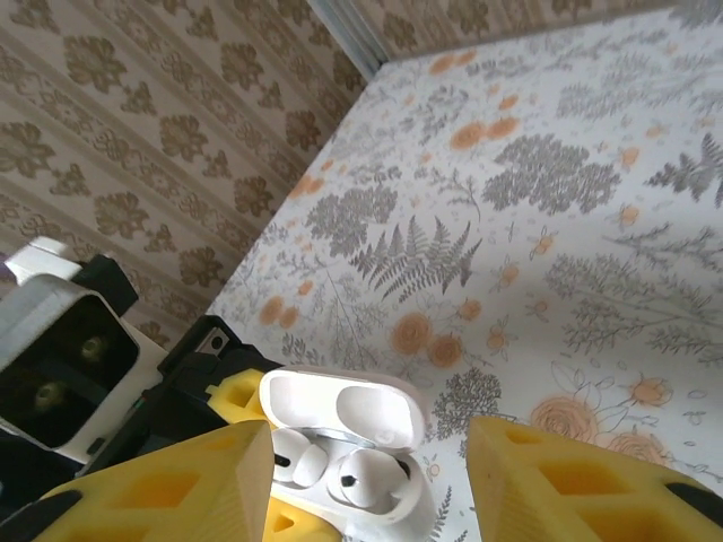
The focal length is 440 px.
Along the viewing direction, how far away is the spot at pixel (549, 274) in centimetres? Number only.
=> 33.6
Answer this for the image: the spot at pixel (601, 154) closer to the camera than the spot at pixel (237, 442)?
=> No.
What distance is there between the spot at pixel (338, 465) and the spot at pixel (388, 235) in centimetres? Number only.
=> 36.4
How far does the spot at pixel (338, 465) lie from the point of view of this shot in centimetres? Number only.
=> 13.1
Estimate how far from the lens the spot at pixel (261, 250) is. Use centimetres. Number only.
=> 64.0
